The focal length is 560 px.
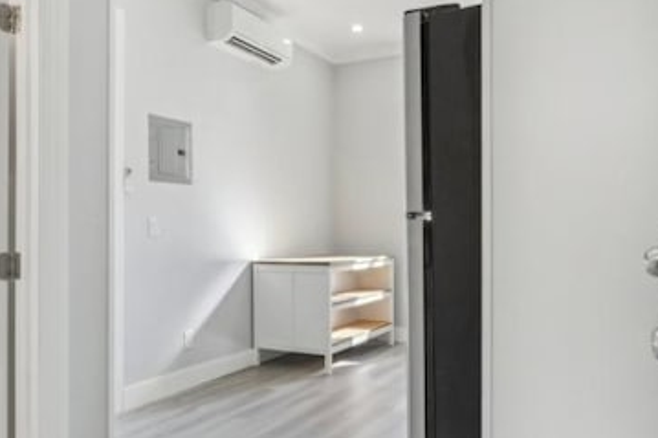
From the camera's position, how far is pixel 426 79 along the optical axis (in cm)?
121

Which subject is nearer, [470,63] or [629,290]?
[629,290]

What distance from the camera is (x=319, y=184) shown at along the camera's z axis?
18.6ft

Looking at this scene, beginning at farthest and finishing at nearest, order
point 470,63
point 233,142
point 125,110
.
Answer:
1. point 233,142
2. point 125,110
3. point 470,63

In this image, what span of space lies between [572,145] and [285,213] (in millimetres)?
4279

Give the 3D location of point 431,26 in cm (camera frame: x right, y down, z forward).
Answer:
(22, -41, 121)

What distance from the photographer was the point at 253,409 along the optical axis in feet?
11.3

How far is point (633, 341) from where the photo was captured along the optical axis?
88cm

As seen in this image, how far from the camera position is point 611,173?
35.6 inches

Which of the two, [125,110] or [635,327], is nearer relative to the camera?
[635,327]

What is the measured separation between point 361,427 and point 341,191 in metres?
3.13

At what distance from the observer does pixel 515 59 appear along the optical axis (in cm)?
101

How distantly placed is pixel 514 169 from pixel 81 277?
4.93 ft

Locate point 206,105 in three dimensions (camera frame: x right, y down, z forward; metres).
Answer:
(-0.87, -0.82, 4.30)

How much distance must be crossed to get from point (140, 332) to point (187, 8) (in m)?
2.23

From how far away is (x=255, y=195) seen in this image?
4791 millimetres

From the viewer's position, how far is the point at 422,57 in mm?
1222

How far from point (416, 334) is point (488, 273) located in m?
0.26

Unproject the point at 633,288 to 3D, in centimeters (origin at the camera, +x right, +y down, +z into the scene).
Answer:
(51, 12, 88)

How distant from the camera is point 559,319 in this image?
3.10 feet

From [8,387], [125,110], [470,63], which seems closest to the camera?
[470,63]

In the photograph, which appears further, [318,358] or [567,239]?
[318,358]

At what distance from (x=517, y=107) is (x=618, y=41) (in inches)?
7.5
